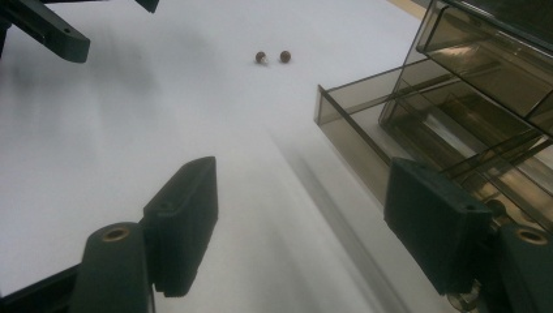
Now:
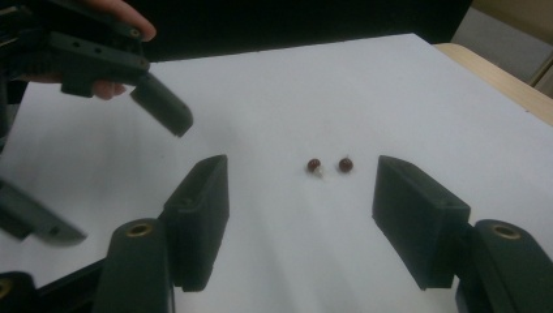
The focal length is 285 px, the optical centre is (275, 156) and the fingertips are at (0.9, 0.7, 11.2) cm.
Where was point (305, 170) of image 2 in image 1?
[254, 61]
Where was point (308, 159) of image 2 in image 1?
[255, 52]
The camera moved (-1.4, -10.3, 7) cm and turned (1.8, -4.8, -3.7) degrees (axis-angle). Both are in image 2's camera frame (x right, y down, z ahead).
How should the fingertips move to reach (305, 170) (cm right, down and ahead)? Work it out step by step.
In image 1: (254, 61)
Lens distortion: small
Corrected for the turn = (254, 61) rotated by (-1.8, 4.8, 3.7) degrees = (284, 71)
Parallax in y = 71 - 170 = -99 px
Pixels from centre = 71 - 156 = -85 px
Depth = (focal length * move down - pixels from centre * move ahead) / parallax = (285 * (-10.3) - (-85) * 7) / (-99) = (-2935.5 - (-595)) / (-99) = -2340.5 / (-99) = 23.6 cm
Right of the camera = (x - centre x) * depth / focal length = (305 - 275) * 23.6 / 285 = 2.5 cm
Down from the camera = (y - centre y) * depth / focal length = (170 - 156) * 23.6 / 285 = 1.2 cm
Offset = (right, down, depth) - fingertips = (2.5, 1.2, 23.6) - (0.9, 0.7, 11.2) = (1.6, 0.5, 12.4) cm
If I closed now, would that point be between the fingertips? no
